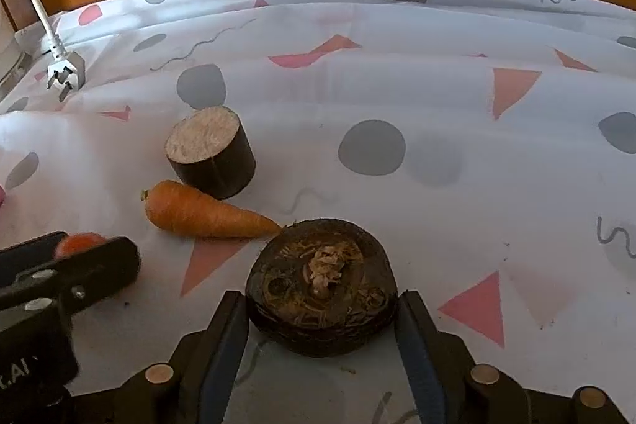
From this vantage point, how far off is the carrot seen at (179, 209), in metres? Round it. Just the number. 0.14
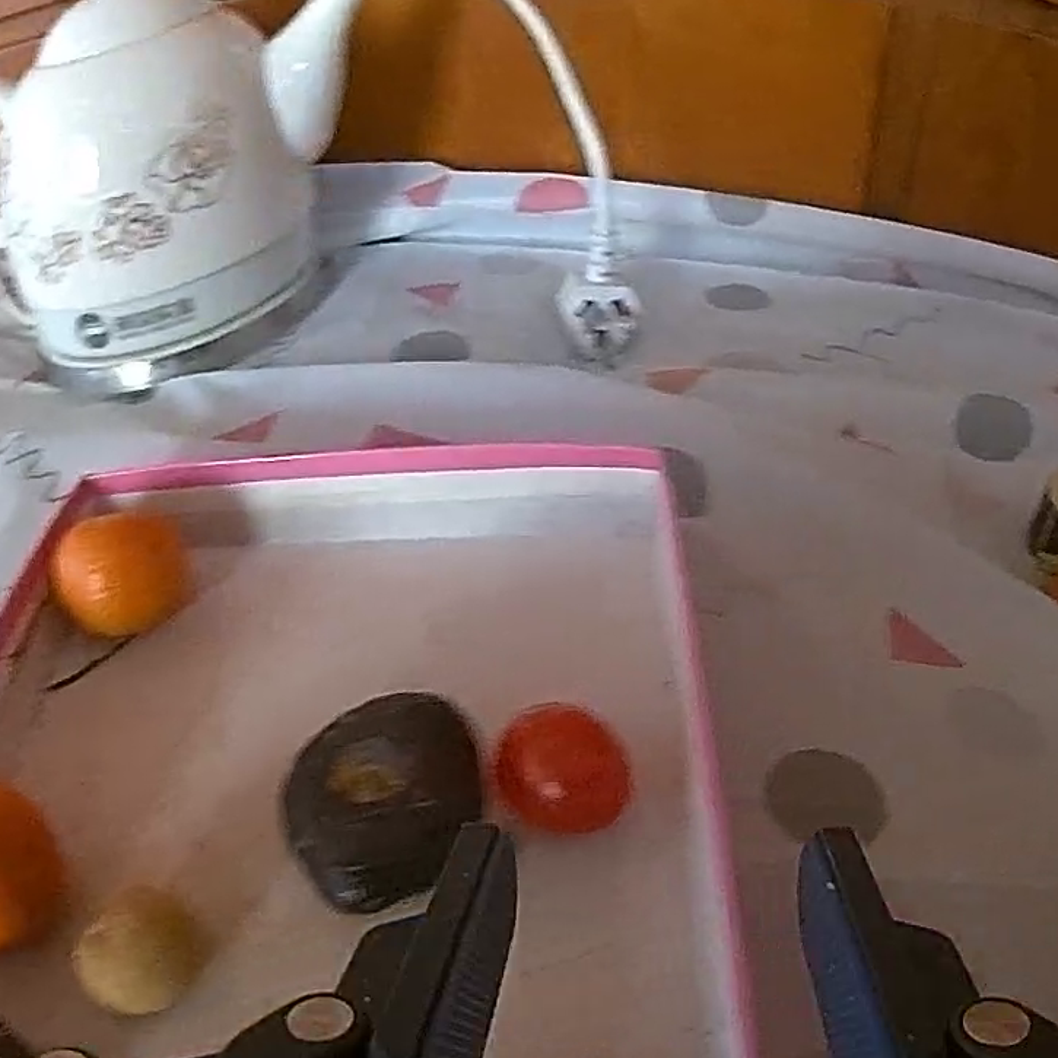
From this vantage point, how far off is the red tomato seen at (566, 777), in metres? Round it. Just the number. 0.19
